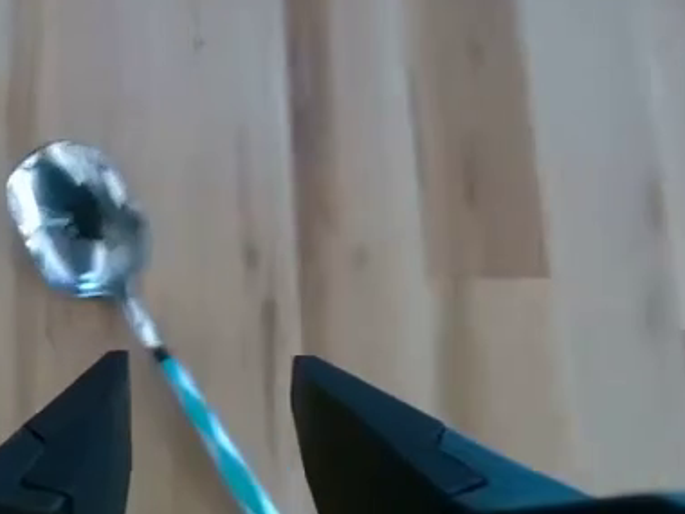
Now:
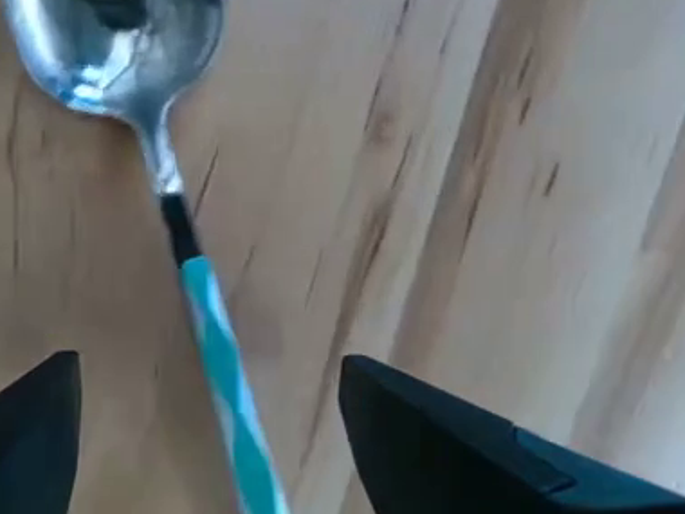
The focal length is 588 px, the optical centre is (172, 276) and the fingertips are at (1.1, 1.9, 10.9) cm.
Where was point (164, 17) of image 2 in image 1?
[116, 237]
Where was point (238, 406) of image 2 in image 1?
[218, 441]
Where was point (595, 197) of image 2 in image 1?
[391, 259]
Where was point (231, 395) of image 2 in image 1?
[211, 435]
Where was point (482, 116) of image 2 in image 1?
[307, 237]
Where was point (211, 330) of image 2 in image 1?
[188, 398]
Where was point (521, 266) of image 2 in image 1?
[363, 312]
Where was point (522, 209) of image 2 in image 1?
[351, 279]
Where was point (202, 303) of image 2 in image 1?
[178, 384]
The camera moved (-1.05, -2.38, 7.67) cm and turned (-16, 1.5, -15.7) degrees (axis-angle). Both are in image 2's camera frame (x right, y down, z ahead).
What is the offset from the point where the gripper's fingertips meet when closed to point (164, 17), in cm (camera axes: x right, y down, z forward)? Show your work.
In image 1: (116, 237)
Lens distortion: small
With the camera's turn undone = (116, 237) rotated by (16, -1.5, 15.7) degrees = (133, 49)
Parallax in y = 49 − 17 = 32 px
Pixels from centre = 49 − 276 = -227 px
Depth = (focal length × move down − pixels from centre × move ahead) / parallax = (588 × (-2.38) − (-227) × 7.67) / 32 = (-1399.44 − (-1741.09)) / 32 = 341.65 / 32 = 10.7 cm
Right of the camera = (x − centre x) × depth / focal length = (164 − 172) × 10.7 / 588 = -0.1 cm
Down from the camera = (y − centre y) × depth / focal length = (17 − 276) × 10.7 / 588 = -4.7 cm
From the fingertips = (right, down, depth) − fingertips = (-0.1, -4.7, 10.7) − (1.1, 1.9, 10.9) = (-1.2, -6.6, -0.2) cm
Between the fingers? no
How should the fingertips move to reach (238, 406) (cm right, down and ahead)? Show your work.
In image 1: (218, 441)
Lens distortion: small
With the camera's turn undone = (218, 441) rotated by (16, -1.5, 15.7) degrees = (179, 278)
Parallax in y = 278 − 406 = -128 px
Pixels from centre = 278 − 276 = 2 px
Depth = (focal length × move down − pixels from centre × move ahead) / parallax = (588 × (-2.38) − 2 × 7.67) / (-128) = (-1399.44 − 15.34) / (-128) = -1414.78 / (-128) = 11.1 cm
Right of the camera = (x − centre x) × depth / focal length = (238 − 172) × 11.1 / 588 = 1.2 cm
Down from the camera = (y − centre y) × depth / focal length = (406 − 276) × 11.1 / 588 = 2.5 cm
From the fingertips = (right, down, depth) − fingertips = (1.2, 2.5, 11.1) − (1.1, 1.9, 10.9) = (0.1, 0.6, 0.2) cm
Between the fingers? yes
